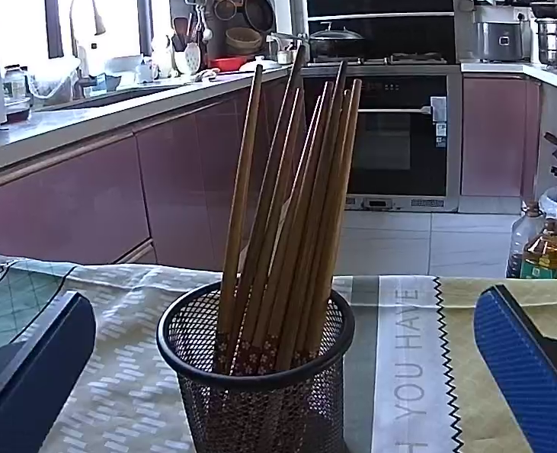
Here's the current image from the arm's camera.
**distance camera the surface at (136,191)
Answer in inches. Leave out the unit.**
48.2

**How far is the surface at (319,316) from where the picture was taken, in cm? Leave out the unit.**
22.3

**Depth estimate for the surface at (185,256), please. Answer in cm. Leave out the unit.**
151.3

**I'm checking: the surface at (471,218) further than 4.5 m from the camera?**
no

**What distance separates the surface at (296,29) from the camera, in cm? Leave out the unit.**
272.3

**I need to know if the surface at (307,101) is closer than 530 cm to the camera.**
yes

